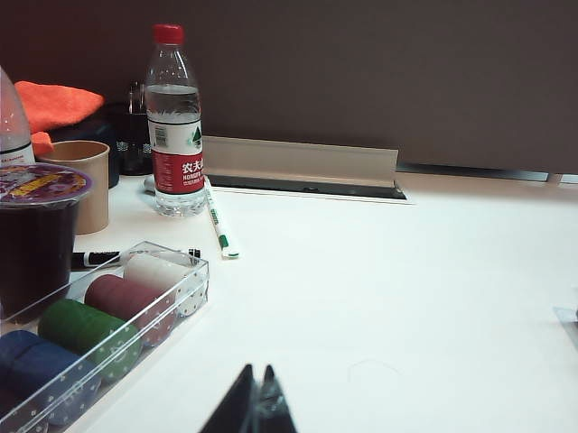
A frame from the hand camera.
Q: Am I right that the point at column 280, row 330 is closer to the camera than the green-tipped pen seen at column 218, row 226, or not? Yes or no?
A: yes
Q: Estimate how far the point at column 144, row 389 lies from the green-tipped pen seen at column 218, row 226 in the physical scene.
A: 24.7 centimetres
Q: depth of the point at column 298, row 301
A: 39.0 centimetres
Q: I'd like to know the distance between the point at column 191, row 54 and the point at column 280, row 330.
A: 50.8 centimetres
